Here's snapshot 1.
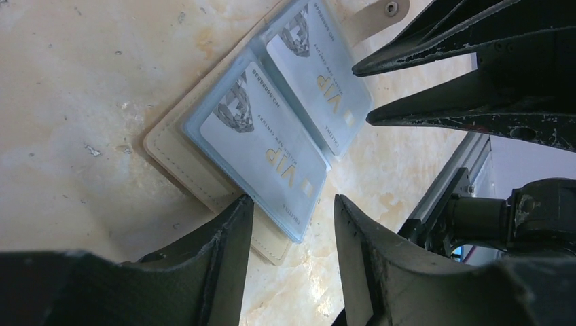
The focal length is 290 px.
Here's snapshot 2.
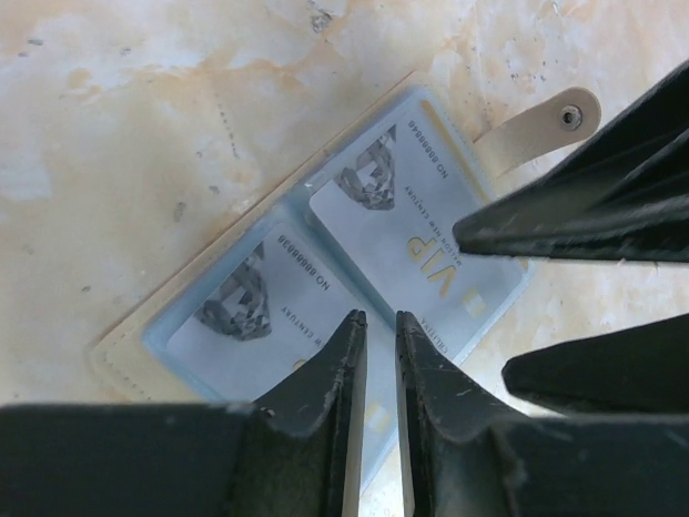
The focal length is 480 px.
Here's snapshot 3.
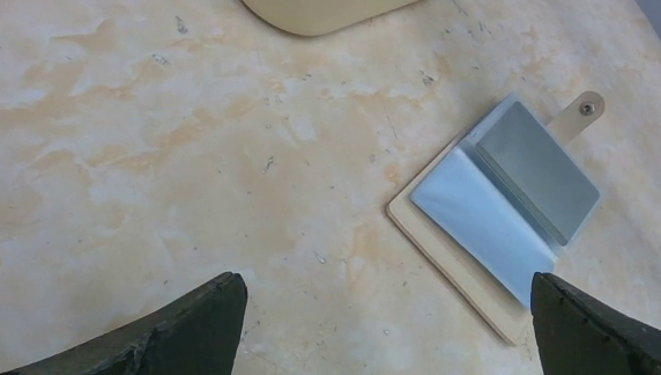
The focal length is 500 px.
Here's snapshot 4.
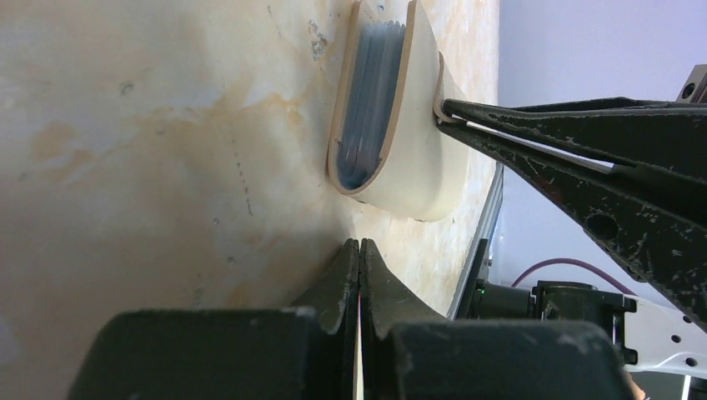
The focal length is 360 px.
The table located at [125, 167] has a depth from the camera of 2.7 inches.
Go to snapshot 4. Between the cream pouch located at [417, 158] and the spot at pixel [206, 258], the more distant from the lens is the cream pouch located at [417, 158].
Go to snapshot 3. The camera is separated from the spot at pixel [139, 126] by 8.9 inches.
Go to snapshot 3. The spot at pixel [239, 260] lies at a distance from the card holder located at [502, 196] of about 6.6 inches.
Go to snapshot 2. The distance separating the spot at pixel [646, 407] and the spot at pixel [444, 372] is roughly 2.6 inches.
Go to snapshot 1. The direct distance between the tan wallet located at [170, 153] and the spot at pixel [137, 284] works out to 3.7 inches.
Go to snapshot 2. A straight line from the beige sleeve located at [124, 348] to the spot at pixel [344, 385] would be 3.5 inches long.
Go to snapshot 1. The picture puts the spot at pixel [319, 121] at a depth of 7.2 inches.
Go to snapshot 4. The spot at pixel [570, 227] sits 26.0 inches from the camera.
